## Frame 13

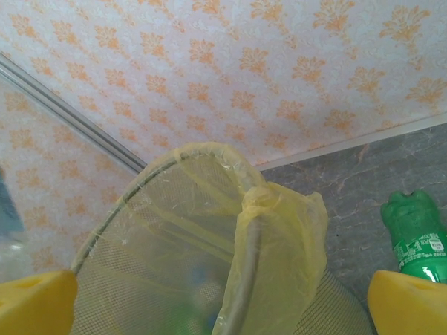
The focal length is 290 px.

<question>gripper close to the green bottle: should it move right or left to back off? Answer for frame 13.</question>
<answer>Left.</answer>
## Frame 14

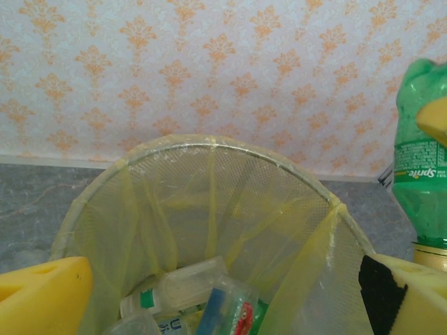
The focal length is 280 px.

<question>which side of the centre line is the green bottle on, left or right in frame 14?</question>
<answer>Right.</answer>
